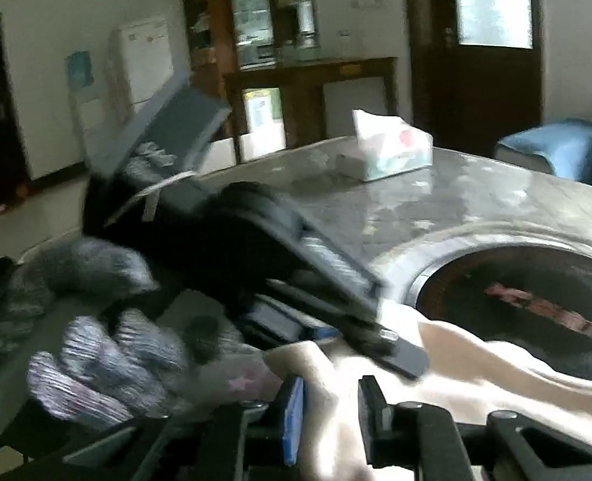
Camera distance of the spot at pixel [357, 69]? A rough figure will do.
2.48m.
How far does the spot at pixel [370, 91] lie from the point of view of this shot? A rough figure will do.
2.67m.
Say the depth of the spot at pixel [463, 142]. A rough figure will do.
2.43m.
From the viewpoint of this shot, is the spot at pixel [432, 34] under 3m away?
Yes.
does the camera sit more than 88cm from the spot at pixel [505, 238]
No.
